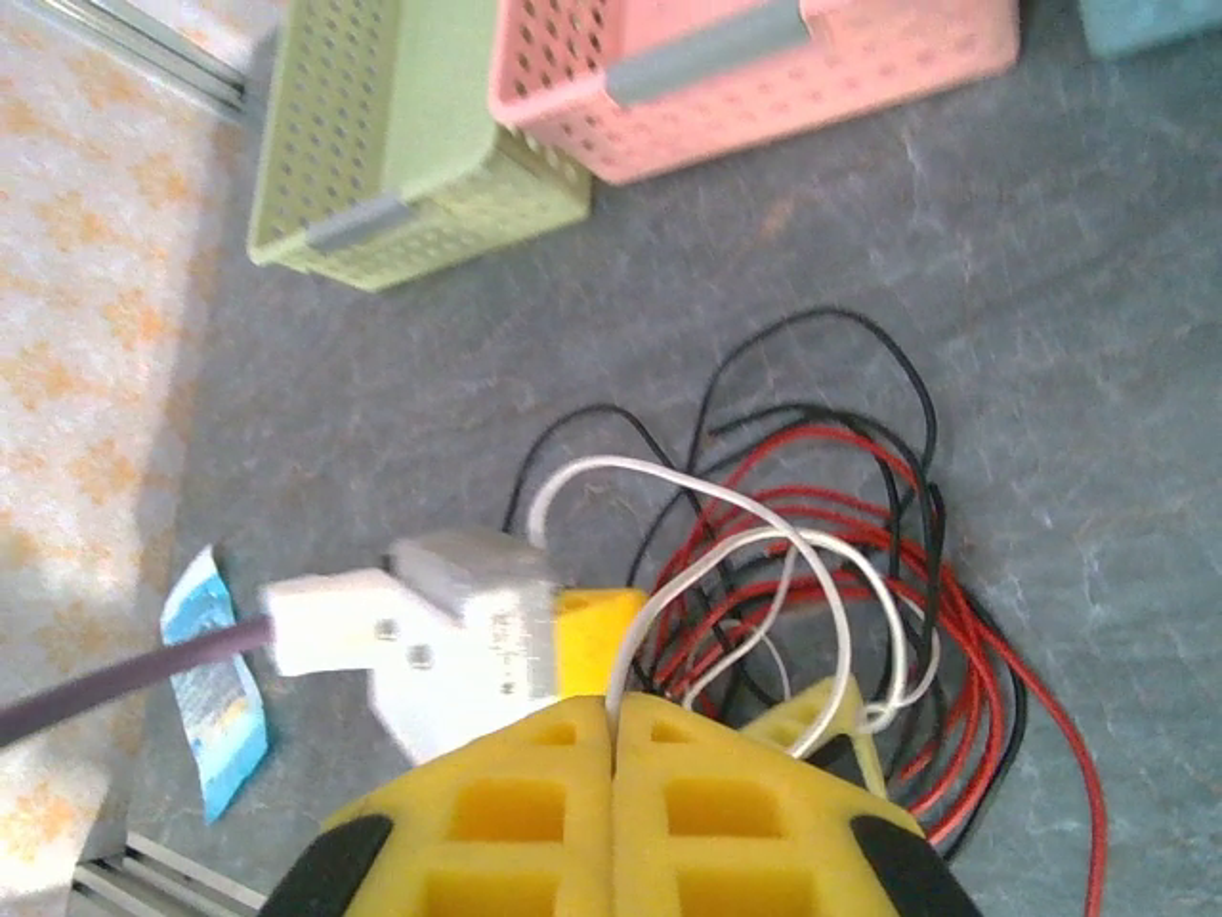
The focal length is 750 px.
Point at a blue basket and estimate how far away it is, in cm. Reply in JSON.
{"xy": [1110, 39], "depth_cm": 25.0}
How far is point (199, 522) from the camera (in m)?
0.595
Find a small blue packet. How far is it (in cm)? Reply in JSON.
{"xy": [218, 698], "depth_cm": 51.5}
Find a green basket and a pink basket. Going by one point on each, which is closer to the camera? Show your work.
Green basket: pixel (388, 201), depth: about 36.8 cm
Pink basket: pixel (642, 86), depth: about 28.6 cm
Compare the depths: 28.6 < 36.8
Closer to the camera: pink basket
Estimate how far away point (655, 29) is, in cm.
39.1
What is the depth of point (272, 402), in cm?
56.3
